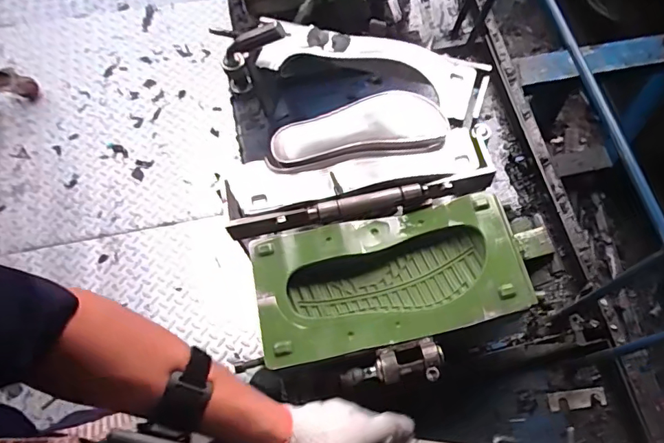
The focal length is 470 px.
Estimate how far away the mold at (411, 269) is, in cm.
61.2
